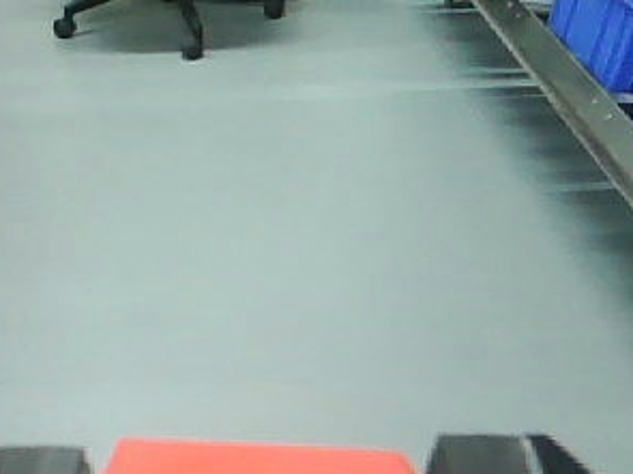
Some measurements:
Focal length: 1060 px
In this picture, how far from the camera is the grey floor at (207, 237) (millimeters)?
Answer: 2019 mm.
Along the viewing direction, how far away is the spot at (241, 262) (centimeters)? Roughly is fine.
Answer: 195 cm.
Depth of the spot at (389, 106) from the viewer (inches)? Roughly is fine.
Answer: 100 in.
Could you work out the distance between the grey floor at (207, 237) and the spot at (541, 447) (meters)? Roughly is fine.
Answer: 1.92 m.
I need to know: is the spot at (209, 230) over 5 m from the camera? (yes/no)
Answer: No.
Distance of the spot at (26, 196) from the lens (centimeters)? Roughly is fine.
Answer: 212 cm.
